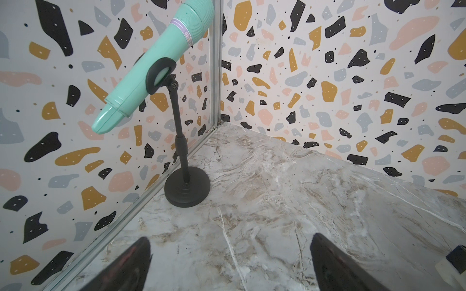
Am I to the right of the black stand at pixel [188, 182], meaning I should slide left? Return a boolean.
True
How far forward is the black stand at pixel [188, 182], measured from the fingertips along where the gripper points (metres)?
0.270
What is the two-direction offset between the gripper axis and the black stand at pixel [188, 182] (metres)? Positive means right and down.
[-0.105, 0.163]
